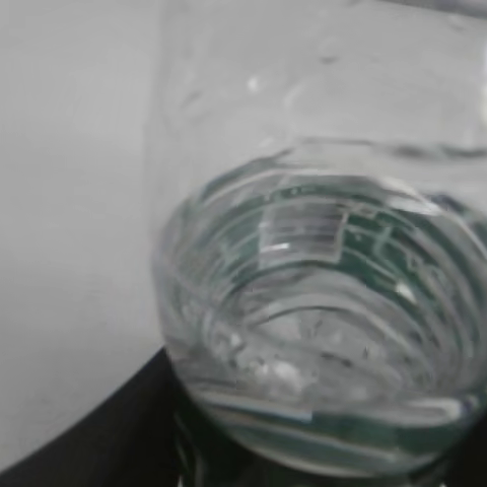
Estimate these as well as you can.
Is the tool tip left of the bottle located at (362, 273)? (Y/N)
Y

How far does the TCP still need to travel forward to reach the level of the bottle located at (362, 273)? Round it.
7 cm

